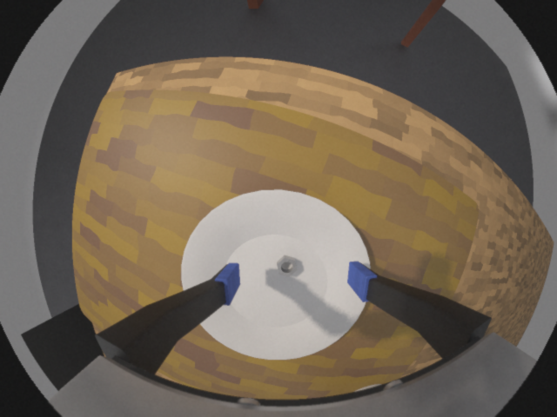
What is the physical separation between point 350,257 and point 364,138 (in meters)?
0.115

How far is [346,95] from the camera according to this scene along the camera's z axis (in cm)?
16.3

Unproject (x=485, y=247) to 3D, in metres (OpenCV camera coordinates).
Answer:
(0.336, 0.063, 0.163)

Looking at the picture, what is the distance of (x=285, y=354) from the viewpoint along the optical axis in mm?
156

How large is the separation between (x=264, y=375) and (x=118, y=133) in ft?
1.223

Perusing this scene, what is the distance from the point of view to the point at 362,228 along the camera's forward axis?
166mm

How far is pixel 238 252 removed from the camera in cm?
16.5

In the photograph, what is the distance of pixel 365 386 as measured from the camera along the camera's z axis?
174 millimetres

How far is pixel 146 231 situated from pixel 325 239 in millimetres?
188

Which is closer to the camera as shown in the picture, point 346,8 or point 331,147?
point 331,147

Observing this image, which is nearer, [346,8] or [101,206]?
[101,206]

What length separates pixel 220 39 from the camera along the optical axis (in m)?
1.054

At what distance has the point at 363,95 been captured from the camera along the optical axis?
16.2 centimetres

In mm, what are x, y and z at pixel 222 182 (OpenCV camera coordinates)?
(-52, -24, 168)

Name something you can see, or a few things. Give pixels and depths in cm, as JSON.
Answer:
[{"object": "plate", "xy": [266, 295], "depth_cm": 16.7}, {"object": "nut", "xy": [286, 271], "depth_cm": 16.0}]

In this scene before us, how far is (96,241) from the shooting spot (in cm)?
17.5

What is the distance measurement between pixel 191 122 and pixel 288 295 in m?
0.200
